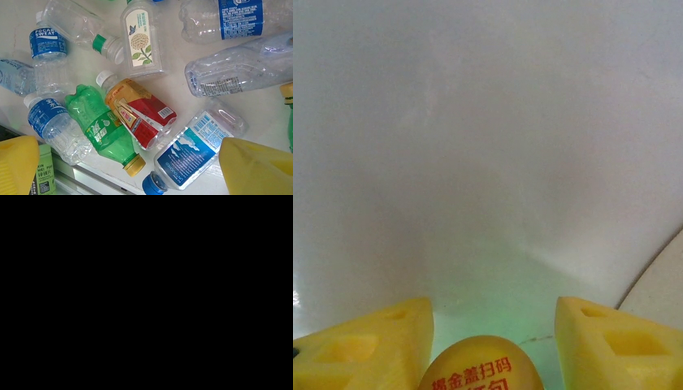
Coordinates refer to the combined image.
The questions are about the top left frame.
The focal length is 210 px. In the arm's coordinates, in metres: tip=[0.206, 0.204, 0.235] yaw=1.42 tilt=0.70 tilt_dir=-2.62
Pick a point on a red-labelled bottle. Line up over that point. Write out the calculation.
Red-labelled bottle: at (140, 113)
Spot straight below the gripper: (199, 107)
Offset right in the image ≈ -0.069 m
Offset up in the image ≈ -0.008 m
Image right, in the arm's axes = (cos(yaw), sin(yaw)) = (cos(1.42), sin(1.42)) = (0.150, 0.989)
Image up, in the arm's axes = (-sin(yaw), cos(yaw)) = (-0.989, 0.150)
Move = offset right × image right + offset up × image up = -0.069 × (0.150, 0.989) + (-0.008) × (-0.989, 0.150) = (-0.002, -0.069) m
Target = tip + move = (0.206, 0.204) + (-0.002, -0.069) = (0.204, 0.135) m
Length of the move = √((-0.002)² + (-0.069)²) = 0.069 m
Lined up already (within 0.02 m)? 0.069 ≥ 0.02, so no
